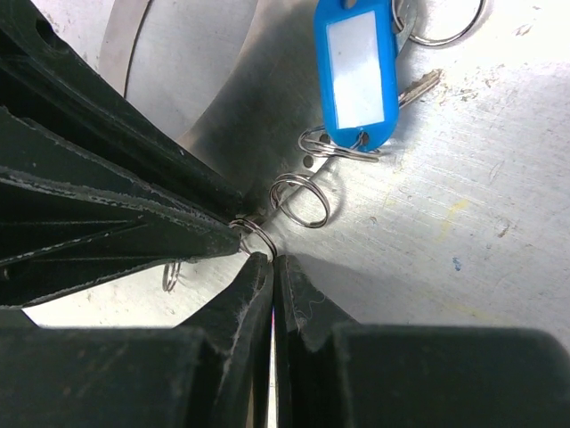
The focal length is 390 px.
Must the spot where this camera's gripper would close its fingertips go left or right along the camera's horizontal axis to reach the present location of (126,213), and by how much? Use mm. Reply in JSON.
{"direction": "left", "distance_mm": 42}

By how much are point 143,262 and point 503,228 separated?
4.41 inches

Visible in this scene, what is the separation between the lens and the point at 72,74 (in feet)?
0.341

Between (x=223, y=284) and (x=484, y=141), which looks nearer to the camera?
(x=484, y=141)

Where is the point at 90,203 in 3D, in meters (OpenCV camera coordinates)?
(-0.055, -0.003, 0.108)

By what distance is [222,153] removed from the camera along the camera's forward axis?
15.6 cm

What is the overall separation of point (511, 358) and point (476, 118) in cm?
8.8

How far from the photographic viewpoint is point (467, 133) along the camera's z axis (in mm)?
107

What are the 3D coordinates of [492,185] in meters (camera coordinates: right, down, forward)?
(0.058, -0.008, 0.107)

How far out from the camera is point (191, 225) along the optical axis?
123 mm

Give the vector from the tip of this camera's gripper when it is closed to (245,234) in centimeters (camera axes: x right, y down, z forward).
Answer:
(-1.2, -0.9, 1.0)

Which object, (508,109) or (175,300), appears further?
(175,300)

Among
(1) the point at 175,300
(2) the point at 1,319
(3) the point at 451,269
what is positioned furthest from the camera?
(2) the point at 1,319

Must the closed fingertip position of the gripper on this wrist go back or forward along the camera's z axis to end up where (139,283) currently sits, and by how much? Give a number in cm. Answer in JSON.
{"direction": "forward", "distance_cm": 6.1}

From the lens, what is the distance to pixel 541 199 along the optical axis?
0.102 metres

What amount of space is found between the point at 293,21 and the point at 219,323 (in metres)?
0.099

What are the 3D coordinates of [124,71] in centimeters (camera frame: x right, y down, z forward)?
(-7.4, -6.5, 17.6)

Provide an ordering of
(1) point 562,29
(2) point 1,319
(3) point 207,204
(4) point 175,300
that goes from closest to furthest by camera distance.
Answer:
(1) point 562,29 < (3) point 207,204 < (4) point 175,300 < (2) point 1,319

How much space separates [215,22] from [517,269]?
130 mm

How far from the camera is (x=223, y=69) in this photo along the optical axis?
0.478 ft

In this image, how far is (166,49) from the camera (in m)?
0.159

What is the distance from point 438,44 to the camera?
10.5cm

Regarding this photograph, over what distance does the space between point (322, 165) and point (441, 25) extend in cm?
5.4

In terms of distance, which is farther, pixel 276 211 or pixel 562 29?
pixel 276 211

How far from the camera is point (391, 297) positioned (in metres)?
0.131

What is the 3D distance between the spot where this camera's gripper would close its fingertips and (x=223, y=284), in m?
0.037
